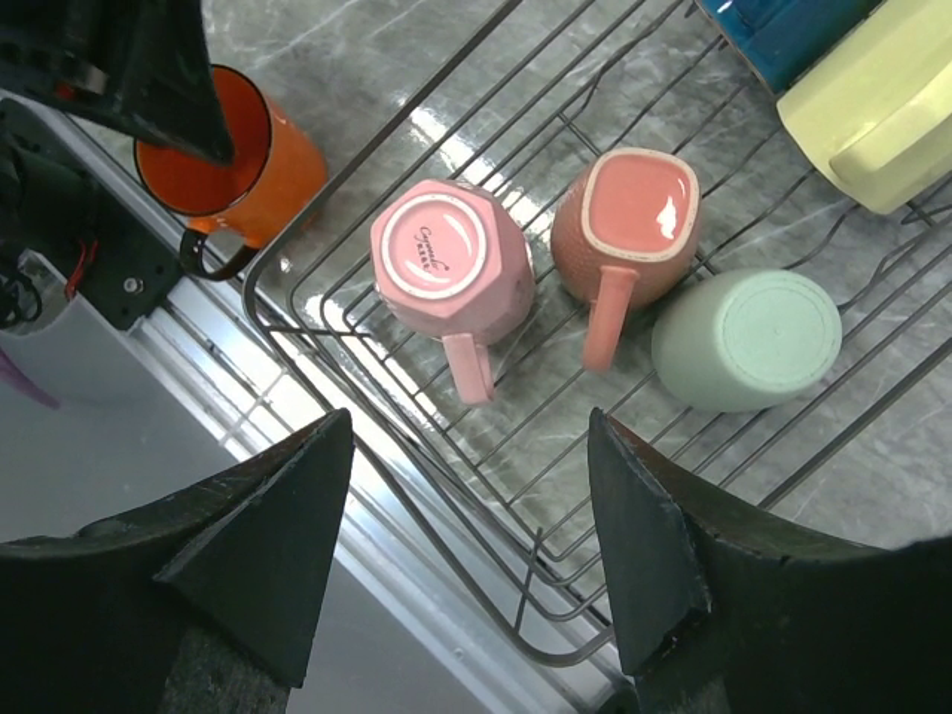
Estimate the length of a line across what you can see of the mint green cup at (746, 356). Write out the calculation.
True size ≈ 6.6 cm
Edge pixels: (746, 269), (746, 411)
Size in the image = 411 - 269 = 142 px
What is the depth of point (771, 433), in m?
0.37
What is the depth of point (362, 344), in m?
0.39
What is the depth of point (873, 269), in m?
0.36
